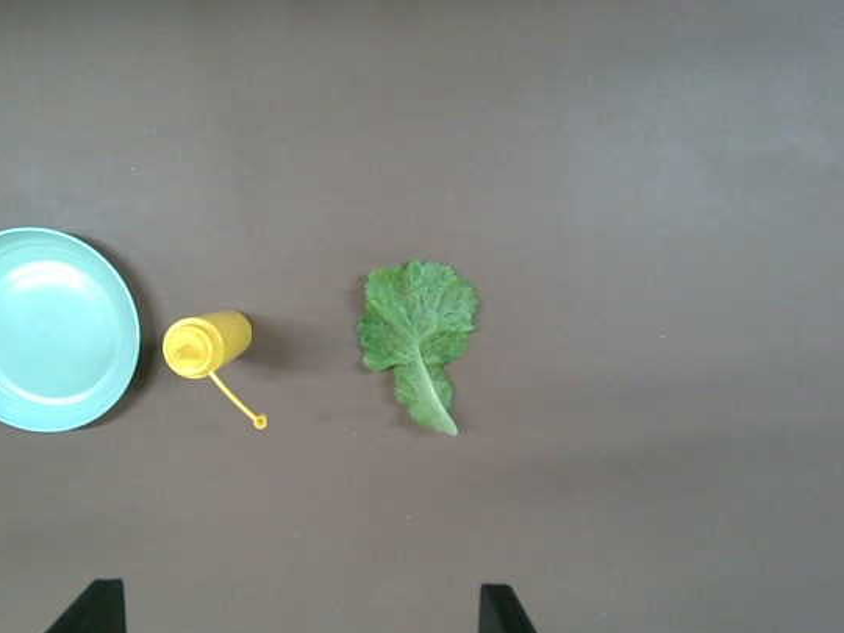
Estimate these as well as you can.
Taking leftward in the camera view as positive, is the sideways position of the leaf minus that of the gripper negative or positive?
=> Negative
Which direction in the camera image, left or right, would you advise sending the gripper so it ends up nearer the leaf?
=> Right
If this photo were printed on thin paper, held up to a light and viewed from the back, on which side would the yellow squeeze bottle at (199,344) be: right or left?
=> Right
